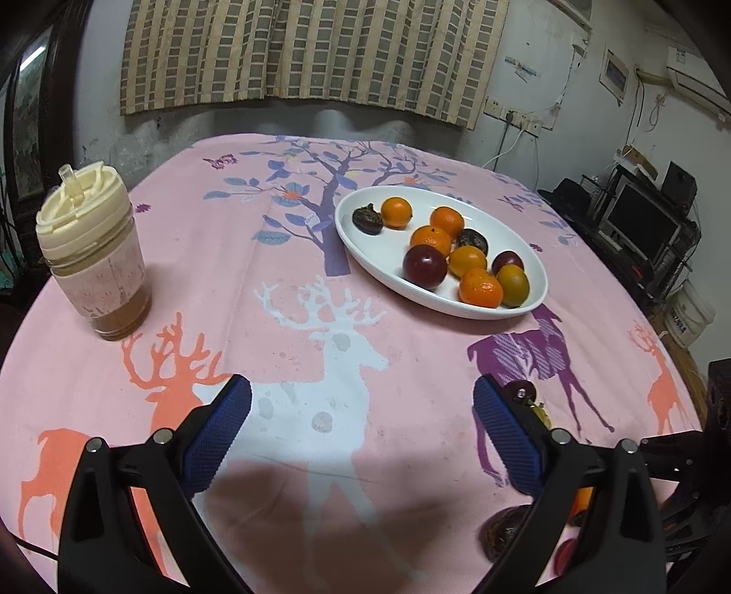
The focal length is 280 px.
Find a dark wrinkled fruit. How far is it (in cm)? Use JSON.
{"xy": [366, 219], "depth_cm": 30.4}
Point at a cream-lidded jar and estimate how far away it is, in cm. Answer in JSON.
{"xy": [120, 298], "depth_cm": 14.7}
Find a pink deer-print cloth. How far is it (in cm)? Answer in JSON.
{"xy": [359, 475], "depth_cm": 14.0}
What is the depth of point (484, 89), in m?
0.74
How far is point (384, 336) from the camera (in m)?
0.22
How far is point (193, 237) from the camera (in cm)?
25.9
